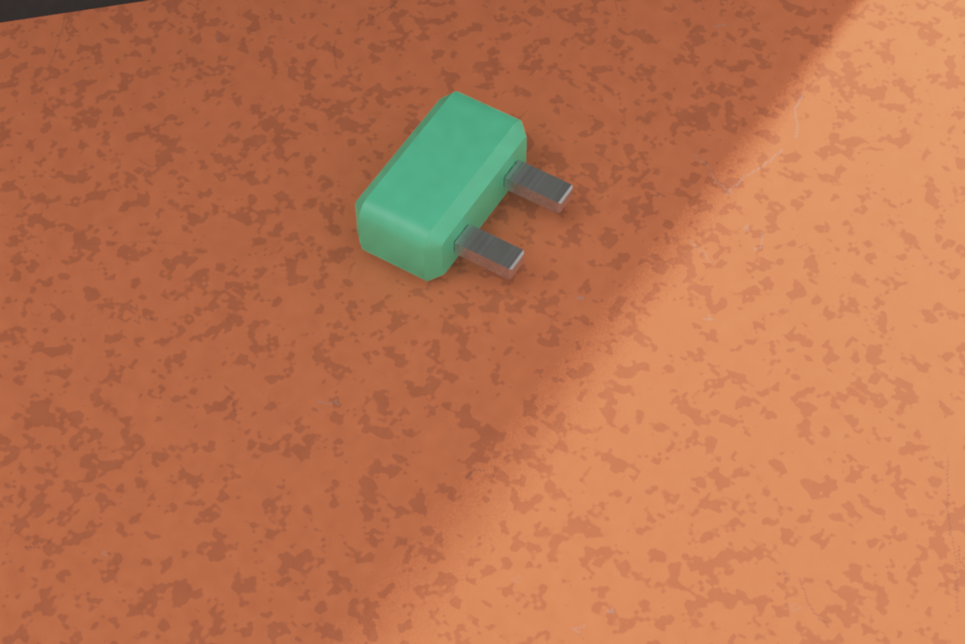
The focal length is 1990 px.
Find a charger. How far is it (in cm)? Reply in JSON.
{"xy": [453, 191], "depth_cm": 44.7}
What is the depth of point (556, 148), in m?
0.478
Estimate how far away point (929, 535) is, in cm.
41.7
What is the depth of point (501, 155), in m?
0.455
